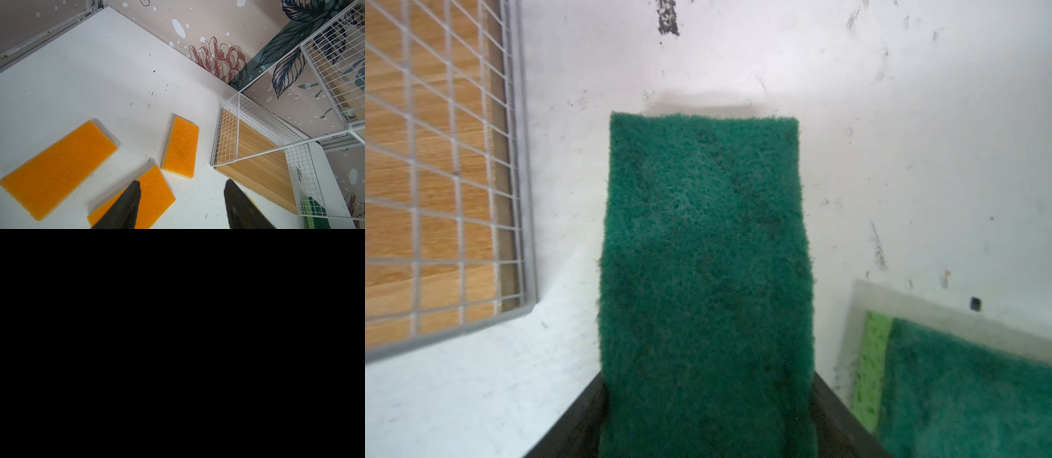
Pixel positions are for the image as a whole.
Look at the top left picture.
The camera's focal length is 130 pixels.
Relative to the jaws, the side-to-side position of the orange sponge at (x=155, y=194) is 4 centimeters to the left.
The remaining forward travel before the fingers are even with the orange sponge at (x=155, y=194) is 8 centimeters.
